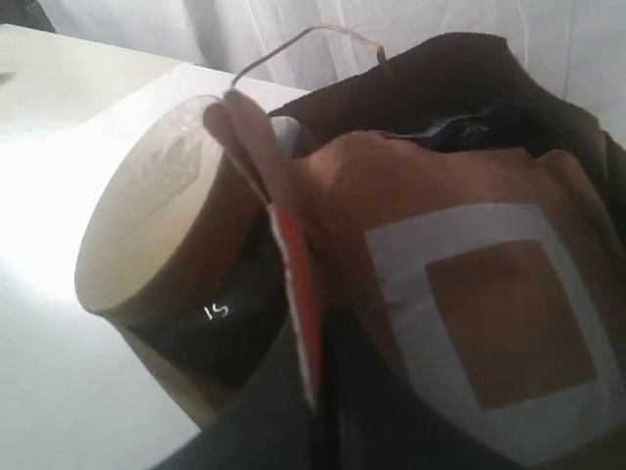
Looking at this photo, what's the depth of the jar lid at x=147, y=225? Spell it out.
Answer: eighteen centimetres
Looking at this photo, what's the depth of point x=302, y=386? Spell it out.
Answer: eight centimetres
Looking at this photo, what's the depth of point x=220, y=221? Spell it out.
Answer: seventeen centimetres
